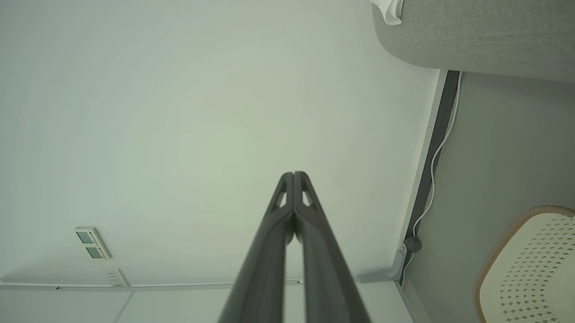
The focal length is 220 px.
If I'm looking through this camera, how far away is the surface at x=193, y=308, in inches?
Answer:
About 30.7 in
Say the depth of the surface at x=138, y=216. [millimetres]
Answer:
About 716 mm
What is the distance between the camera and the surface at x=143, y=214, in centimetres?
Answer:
About 71.3 cm
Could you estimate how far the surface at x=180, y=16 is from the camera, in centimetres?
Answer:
About 46.2 cm
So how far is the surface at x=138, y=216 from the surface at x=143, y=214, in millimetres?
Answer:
About 22 mm
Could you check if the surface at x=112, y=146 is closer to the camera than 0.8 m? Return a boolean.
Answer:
True
